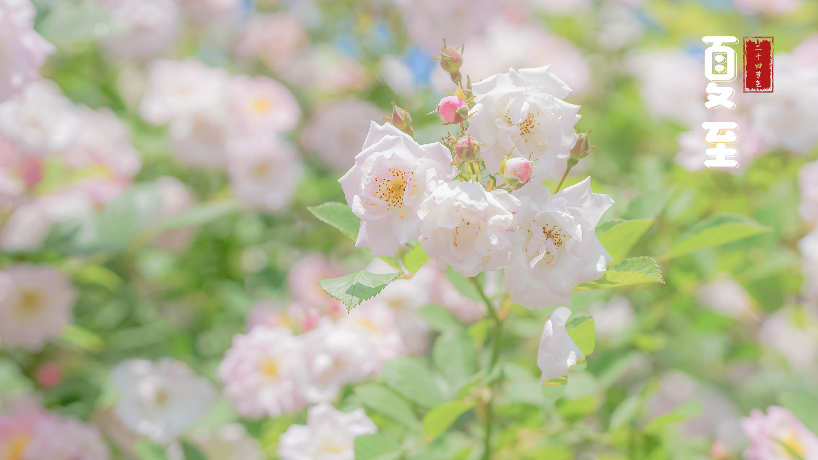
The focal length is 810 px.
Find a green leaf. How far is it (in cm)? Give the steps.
Pixel: (716, 233)
Edge pixels: (662, 256), (771, 227)
Apparent size = sqrt((771 - 662)**2 + (256 - 227)**2) = 113 px
Real size ~ 6.0 cm
Distance = focal length * real size / apparent size = 810 * 6.0 / 113 = 43.0 cm
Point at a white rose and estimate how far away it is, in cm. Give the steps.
Pixel: (392, 187)
Edge pixels: (372, 254), (408, 136)
Apparent size = sqrt((408 - 372)**2 + (254 - 136)**2) = 123 px
Real size ~ 5.3 cm
Distance = focal length * real size / apparent size = 810 * 5.3 / 123 = 34.9 cm
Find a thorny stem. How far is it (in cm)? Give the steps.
Pixel: (492, 364)
Edge pixels: (476, 277), (487, 459)
Apparent size = sqrt((487 - 476)**2 + (459 - 277)**2) = 182 px
Real size ~ 9.1 cm
Distance = focal length * real size / apparent size = 810 * 9.1 / 182 = 40.5 cm
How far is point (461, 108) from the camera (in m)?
0.355
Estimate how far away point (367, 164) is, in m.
0.349
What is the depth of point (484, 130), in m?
0.359
